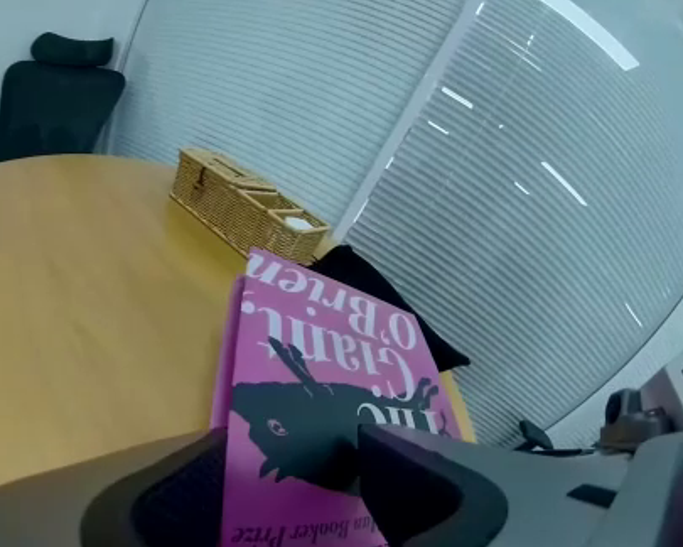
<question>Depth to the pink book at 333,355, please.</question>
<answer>It's about 116 millimeters away.</answer>
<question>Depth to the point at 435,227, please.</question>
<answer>It's about 677 millimeters away.</answer>
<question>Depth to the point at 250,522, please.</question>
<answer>It's about 57 millimeters away.</answer>
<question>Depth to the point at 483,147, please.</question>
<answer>It's about 596 millimeters away.</answer>
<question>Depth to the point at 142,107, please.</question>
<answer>It's about 682 millimeters away.</answer>
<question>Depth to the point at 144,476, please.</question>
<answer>It's about 36 millimeters away.</answer>
